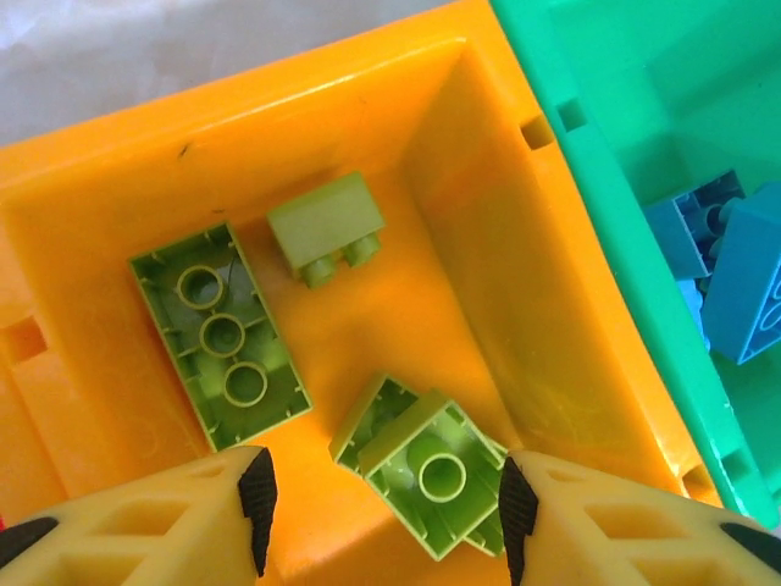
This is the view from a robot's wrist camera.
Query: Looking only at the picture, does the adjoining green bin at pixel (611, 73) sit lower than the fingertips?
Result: No.
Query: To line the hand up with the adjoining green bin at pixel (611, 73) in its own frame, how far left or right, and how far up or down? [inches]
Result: 3.7 inches right, 2.7 inches up.
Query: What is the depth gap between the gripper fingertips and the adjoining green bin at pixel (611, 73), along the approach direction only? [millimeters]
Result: 148 millimeters.
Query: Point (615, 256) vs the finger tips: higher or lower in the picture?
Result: Higher.
